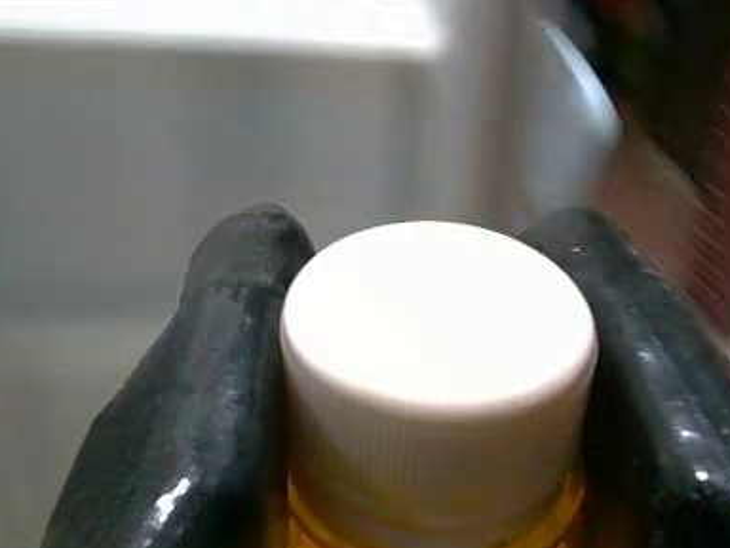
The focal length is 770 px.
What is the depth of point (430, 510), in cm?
6.6
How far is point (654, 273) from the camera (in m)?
0.077
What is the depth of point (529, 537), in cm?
7.0
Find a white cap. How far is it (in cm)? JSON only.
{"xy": [441, 343], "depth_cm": 6.5}
